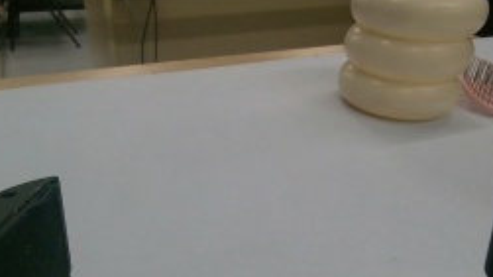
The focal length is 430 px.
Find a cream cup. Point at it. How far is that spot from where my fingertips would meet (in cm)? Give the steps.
Where the fingertips would meet: pixel (269, 192), depth: about 11.2 cm
Cream cup: pixel (397, 59), depth: about 32.6 cm
Forward = object depth - fingertip depth = 32.6 - 11.2 = 21.4 cm
Right of the fingertips: about 11.8 cm
Down from the fingertips: about -9.8 cm
Straight-line distance = sqrt(forward^2 + right^2 + down^2) = sqrt(21.4^2 + 11.8^2 + (-9.8)^2) = 26.3 cm
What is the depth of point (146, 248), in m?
0.215
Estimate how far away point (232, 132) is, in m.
0.331
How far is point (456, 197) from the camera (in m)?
0.264
